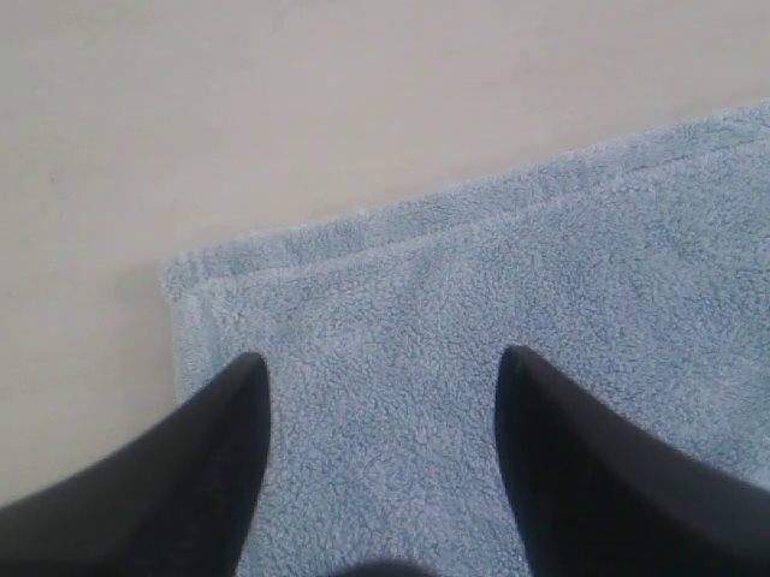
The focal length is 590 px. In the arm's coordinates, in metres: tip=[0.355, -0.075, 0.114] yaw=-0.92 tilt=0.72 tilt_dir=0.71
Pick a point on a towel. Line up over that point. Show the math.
Towel: at (614, 257)
Where the gripper would land: (402, 453)
Offset right in the image ~ 0.096 m
Offset up in the image ~ 0.084 m
Image right, in the arm's axes = (cos(yaw), sin(yaw)) = (cos(-0.92), sin(-0.92)) = (0.606, -0.796)
Image up, in the arm's axes = (-sin(yaw), cos(yaw)) = (0.796, 0.606)
Move = offset right * image right + offset up * image up = 0.096 * (0.606, -0.796) + 0.084 * (0.796, 0.606) = (0.125, -0.026) m
New position = tip + move = (0.355, -0.075) + (0.125, -0.026) = (0.480, -0.101) m
Distance to move = sqrt(0.125**2 + (-0.026)**2) = 0.128 m
Lined up before moving (within 0.02 m)? 0.128 >= 0.02, so no
